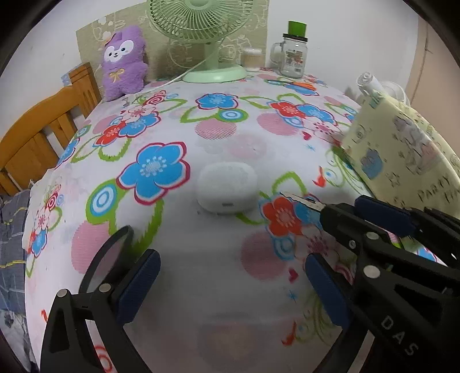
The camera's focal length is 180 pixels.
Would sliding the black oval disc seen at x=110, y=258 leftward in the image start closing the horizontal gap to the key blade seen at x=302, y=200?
no

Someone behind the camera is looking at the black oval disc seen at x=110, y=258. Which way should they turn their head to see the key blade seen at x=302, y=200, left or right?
right

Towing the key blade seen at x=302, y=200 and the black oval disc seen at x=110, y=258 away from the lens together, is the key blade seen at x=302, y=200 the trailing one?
no

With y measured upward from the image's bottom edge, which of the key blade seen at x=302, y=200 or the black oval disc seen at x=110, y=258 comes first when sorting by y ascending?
the black oval disc

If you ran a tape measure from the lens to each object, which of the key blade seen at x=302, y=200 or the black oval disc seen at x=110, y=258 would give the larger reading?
the key blade

